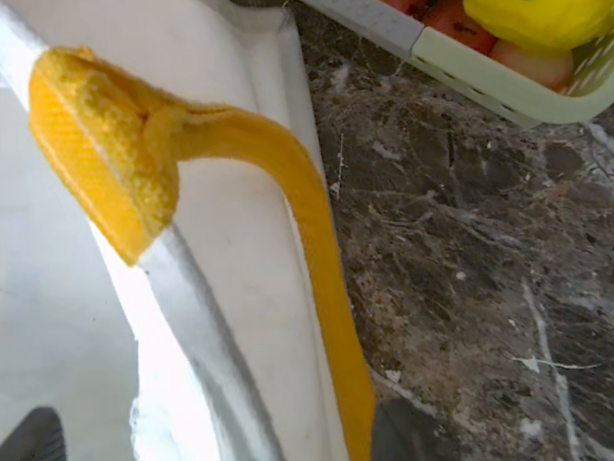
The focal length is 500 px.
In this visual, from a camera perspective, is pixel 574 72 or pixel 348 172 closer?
pixel 574 72

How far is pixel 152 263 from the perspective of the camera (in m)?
0.09

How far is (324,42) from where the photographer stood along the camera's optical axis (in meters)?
0.28

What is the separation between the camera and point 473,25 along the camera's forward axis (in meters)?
0.23

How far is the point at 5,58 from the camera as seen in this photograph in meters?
0.08

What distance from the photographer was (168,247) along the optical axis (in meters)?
0.09

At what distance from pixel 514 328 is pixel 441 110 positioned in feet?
0.34

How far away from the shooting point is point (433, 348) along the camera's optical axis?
0.914 ft

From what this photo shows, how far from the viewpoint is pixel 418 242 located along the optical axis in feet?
0.92

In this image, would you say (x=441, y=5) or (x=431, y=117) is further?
(x=431, y=117)

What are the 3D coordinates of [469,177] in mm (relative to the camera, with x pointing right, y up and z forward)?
(81, 27, 274)

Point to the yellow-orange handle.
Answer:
[317,228]

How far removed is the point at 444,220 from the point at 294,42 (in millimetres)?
121

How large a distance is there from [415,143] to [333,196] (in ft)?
0.17

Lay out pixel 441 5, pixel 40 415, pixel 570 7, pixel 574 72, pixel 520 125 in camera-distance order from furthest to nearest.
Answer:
pixel 520 125
pixel 441 5
pixel 574 72
pixel 570 7
pixel 40 415

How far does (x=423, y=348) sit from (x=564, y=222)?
0.290ft

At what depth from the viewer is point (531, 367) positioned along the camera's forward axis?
27.1cm

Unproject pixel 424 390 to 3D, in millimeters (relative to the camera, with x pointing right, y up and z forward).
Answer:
(55, -72, 280)
